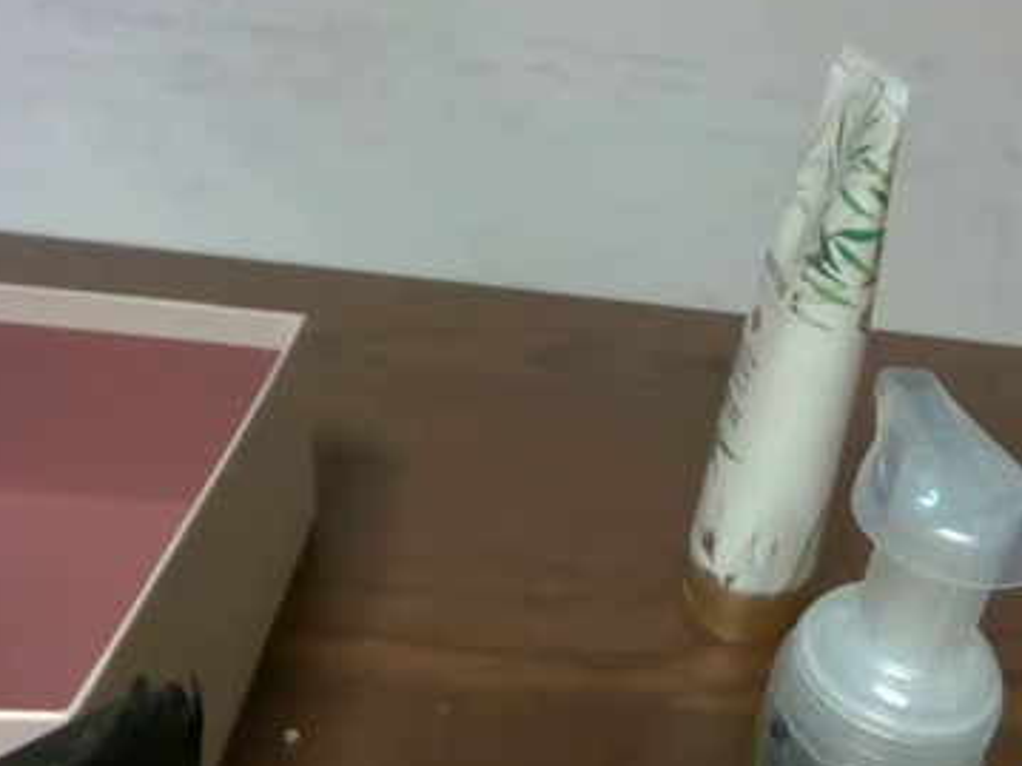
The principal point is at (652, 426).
[request] Find the white leaf-printed tube in the camera frame (x right, y down, z forward) and report its coordinates in mm.
[reply] (38, 35, 327)
[request] Please provide the camera-relative position of the bottle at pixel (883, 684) as an (x, y, z) triple in mm, using the convention x right, y down, z forward.
[reply] (42, 47, 166)
